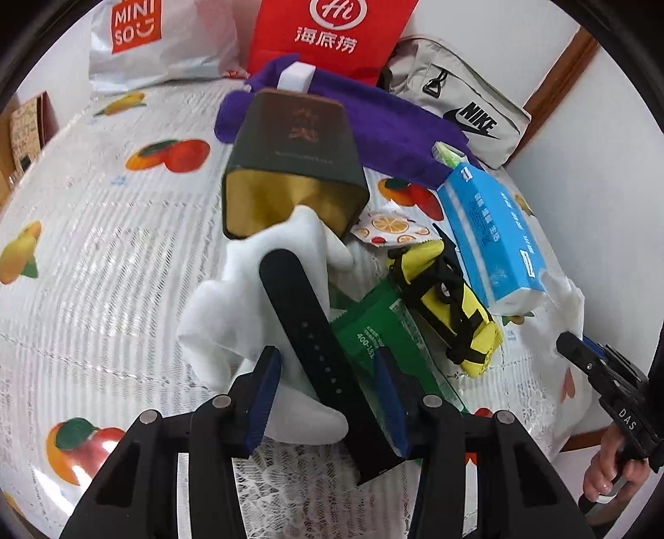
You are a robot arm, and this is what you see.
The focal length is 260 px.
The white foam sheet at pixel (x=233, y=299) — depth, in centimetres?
It's about 9.7 centimetres away.
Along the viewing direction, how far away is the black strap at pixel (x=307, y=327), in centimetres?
Estimated at 11.7 centimetres.
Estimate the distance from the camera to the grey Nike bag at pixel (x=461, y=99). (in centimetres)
Roughly 31.8 centimetres from the viewpoint.
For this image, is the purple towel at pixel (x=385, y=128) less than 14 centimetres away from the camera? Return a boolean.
false
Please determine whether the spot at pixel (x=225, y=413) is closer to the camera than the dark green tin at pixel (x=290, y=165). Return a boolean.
true
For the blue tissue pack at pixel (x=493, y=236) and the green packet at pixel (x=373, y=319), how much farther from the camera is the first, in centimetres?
It's 5.1 centimetres farther away.
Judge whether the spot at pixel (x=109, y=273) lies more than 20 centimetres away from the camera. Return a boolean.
false
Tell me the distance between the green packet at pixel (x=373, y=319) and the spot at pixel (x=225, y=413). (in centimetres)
The distance is about 9.2 centimetres.
